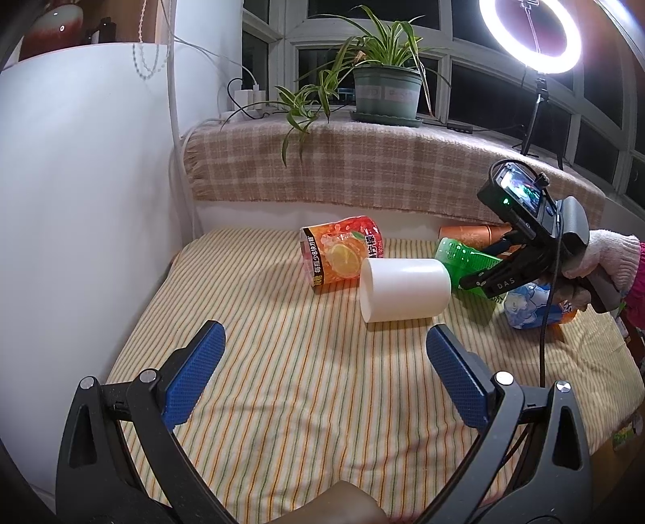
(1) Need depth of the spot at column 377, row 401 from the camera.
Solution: Approx. 20.3 centimetres
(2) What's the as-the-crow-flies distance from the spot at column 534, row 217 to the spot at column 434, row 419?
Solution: Approx. 20.7 centimetres
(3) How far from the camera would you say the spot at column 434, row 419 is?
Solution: Approx. 18.0 centimetres
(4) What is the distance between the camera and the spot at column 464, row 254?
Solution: Approx. 29.5 centimetres
